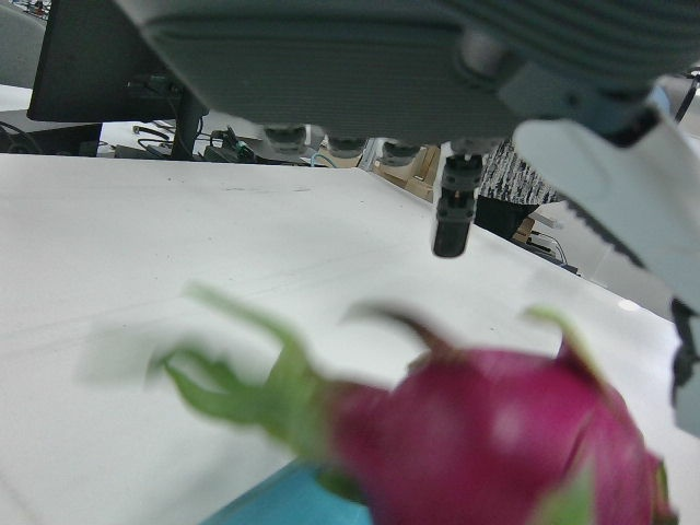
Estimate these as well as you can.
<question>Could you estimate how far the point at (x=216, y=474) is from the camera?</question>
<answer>32.5 centimetres</answer>
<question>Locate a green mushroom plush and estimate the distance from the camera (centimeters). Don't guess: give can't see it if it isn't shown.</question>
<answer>can't see it</answer>
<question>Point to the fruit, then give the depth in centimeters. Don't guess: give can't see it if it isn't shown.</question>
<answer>(x=492, y=436), 12.5 centimetres</answer>
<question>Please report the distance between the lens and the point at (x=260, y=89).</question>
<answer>9.0 centimetres</answer>
